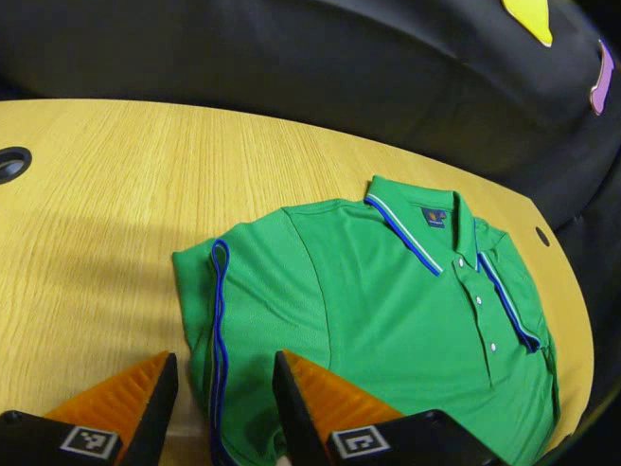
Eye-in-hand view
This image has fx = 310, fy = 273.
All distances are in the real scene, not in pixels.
Euclidean distance the spot at pixel (328, 119) to the spot at pixel (376, 54) = 4.5 in
the spot at pixel (434, 359) z distance from camera = 7.4 in
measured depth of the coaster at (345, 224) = Not visible
wooden table in frame = Y
